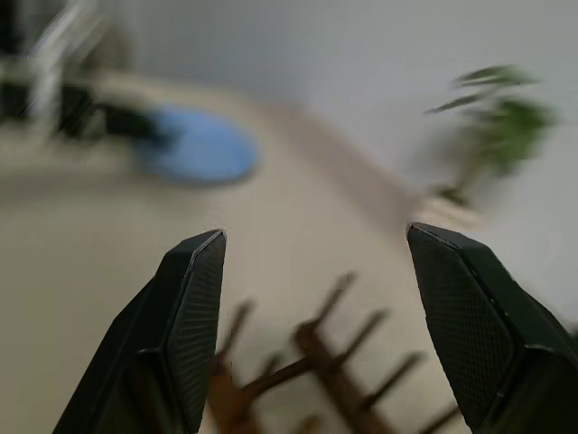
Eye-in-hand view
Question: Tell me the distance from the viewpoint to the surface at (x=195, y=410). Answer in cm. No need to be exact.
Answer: 7

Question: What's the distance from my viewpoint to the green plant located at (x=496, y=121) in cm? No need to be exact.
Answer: 51

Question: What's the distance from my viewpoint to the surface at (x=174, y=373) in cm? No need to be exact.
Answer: 6

